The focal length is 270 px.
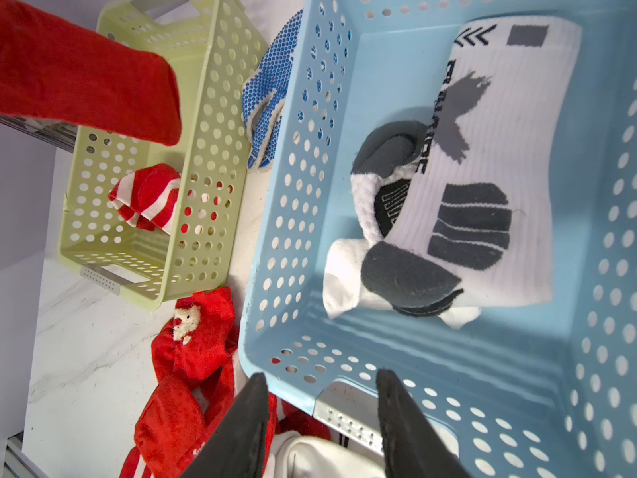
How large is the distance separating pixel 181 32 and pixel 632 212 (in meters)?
0.44

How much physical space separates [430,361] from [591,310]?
0.341ft

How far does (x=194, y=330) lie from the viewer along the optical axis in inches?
11.65

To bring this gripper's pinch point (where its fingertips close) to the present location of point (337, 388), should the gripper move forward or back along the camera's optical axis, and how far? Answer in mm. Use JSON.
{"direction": "forward", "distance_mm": 83}

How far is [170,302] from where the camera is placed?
1.166ft

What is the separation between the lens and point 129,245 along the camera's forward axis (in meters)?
0.39

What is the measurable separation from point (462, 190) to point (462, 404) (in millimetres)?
136

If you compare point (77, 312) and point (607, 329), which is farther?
point (77, 312)

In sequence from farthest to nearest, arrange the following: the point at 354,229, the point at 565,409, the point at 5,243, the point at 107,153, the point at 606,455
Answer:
the point at 5,243 → the point at 107,153 → the point at 354,229 → the point at 565,409 → the point at 606,455

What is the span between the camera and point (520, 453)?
15.2 centimetres

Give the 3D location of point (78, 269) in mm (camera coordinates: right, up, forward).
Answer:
(-269, -31, 302)

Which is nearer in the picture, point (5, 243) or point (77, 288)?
point (77, 288)

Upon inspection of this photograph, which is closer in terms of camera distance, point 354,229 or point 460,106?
point 460,106

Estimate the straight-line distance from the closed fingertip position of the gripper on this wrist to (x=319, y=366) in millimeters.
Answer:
110

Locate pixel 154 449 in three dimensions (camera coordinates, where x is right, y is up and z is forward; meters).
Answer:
(-0.161, -0.192, 0.268)

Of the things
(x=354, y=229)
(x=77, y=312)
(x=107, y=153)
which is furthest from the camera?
(x=77, y=312)

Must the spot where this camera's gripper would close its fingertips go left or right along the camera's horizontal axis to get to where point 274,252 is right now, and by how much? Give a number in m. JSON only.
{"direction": "left", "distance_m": 0.034}

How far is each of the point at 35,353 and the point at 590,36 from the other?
0.85m

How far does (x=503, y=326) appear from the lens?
0.19 metres

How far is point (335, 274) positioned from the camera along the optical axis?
8.62 inches

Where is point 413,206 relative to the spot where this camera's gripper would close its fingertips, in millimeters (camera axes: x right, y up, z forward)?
(61, 69, 79)

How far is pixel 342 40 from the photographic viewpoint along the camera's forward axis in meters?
0.22

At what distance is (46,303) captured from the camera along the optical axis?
0.50m

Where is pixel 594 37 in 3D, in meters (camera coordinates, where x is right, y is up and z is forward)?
(0.189, 0.128, 0.179)

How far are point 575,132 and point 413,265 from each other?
0.15 meters

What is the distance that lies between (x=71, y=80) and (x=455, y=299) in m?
0.28

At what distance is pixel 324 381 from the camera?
184 mm
